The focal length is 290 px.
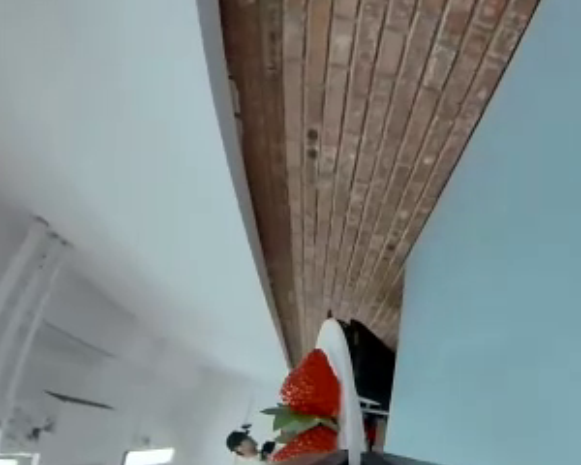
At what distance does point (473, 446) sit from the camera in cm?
30.3

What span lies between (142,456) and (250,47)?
12.673ft

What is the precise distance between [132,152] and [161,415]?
3.792 metres

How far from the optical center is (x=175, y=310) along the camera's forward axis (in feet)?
7.613

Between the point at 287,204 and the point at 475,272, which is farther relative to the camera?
the point at 287,204

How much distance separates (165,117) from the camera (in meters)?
0.820

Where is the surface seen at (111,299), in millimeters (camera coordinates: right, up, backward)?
(-1693, -541, -2580)

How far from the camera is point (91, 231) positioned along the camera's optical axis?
5.069 feet

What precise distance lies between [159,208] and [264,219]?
0.427 metres

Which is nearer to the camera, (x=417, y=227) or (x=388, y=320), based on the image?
(x=417, y=227)

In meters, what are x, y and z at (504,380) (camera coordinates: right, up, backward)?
(0.291, -0.194, -0.294)

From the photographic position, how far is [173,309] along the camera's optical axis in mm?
2280

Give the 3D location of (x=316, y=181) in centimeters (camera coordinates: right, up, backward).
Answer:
(8.7, 17.9, -103.5)

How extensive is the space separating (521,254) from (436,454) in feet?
1.353

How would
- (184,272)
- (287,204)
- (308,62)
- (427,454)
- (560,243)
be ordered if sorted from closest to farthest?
1. (560,243)
2. (427,454)
3. (308,62)
4. (287,204)
5. (184,272)

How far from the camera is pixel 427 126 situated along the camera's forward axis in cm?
73.9

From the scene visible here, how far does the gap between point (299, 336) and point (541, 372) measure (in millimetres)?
2412

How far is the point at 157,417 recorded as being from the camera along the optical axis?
3.295 meters

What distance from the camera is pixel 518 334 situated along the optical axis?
0.302 m

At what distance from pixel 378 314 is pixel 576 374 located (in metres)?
1.603

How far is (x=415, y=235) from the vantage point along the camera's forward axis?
107.2 cm

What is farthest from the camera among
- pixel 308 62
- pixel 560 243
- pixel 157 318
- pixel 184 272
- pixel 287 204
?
pixel 157 318

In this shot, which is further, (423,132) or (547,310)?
(423,132)
